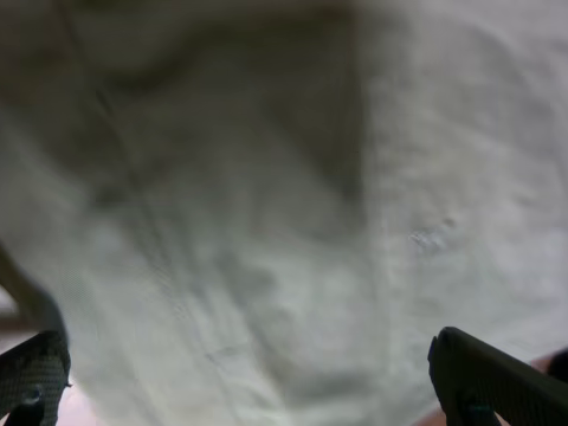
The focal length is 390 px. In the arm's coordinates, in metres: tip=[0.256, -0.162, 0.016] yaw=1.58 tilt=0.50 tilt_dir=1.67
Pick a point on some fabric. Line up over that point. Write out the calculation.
Fabric: pixel (288, 182)
Going straight down, the gripper lands at: (204, 292)
Gap right in the image: about 0.027 m
Gap up in the image: about 0.031 m
Image right, in the arm's axes = (cos(yaw), sin(yaw)) = (cos(1.58), sin(1.58)) = (-0.009, 1.000)
Image up, in the arm's axes = (-sin(yaw), cos(yaw)) = (-1.000, -0.009)
Move = gap right * image right + gap up * image up = 0.027 * (-0.009, 1.000) + 0.031 * (-1.000, -0.009) = (-0.031, 0.027) m
Target = tip + move = (0.256, -0.162) + (-0.031, 0.027) = (0.225, -0.135) m
Distance to move = sqrt((-0.031)^2 + 0.027^2) = 0.041 m
Lined up to begin with (within 0.02 m)? 0.041 >= 0.02, so no
